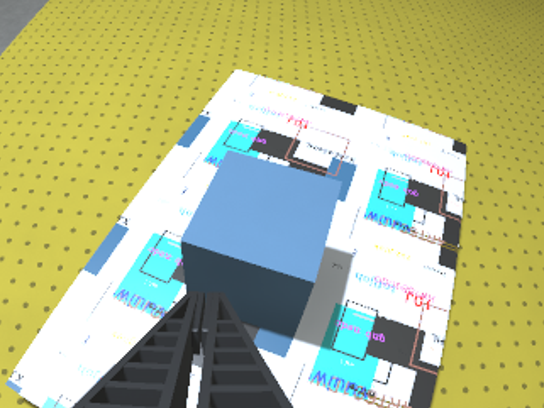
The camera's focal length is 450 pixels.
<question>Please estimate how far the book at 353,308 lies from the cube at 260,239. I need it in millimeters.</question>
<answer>Roughly 65 mm.</answer>
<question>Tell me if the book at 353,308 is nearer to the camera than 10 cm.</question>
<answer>No</answer>
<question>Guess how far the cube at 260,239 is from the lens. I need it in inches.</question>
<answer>It's 6.0 in away.</answer>
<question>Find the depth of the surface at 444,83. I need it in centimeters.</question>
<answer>34.2 cm, roughly.</answer>
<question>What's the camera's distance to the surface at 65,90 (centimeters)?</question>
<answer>29.2 cm or so.</answer>
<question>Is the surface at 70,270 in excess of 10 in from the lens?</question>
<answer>No</answer>
